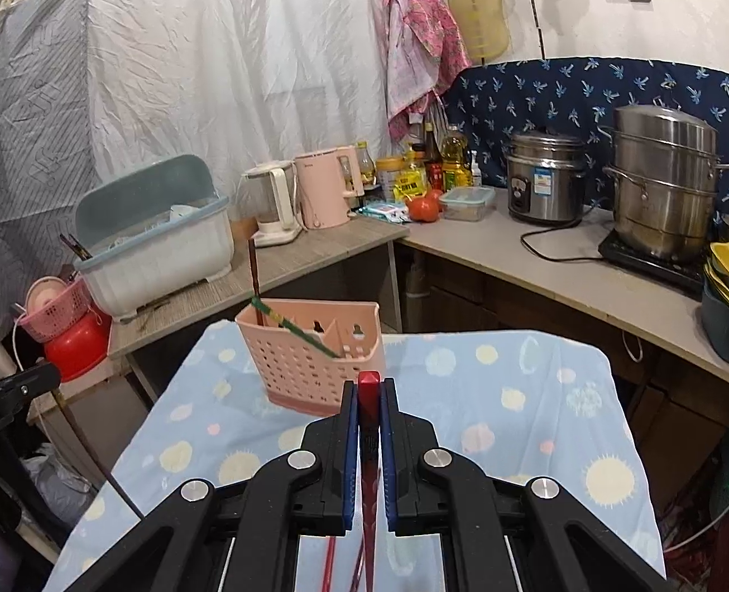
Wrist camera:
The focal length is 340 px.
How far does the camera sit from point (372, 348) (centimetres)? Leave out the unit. 45.0
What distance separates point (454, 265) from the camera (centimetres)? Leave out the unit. 98.5
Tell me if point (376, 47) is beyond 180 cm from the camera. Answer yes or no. No.
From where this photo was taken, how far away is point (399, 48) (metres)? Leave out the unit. 1.101
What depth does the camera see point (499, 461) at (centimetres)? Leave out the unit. 34.2
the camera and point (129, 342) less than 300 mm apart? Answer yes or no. No.
